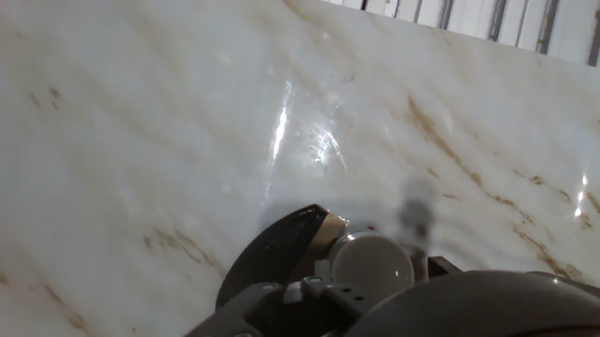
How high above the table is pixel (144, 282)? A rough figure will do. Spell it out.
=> zero millimetres
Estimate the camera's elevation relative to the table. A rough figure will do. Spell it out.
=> three hundred fifty-five millimetres
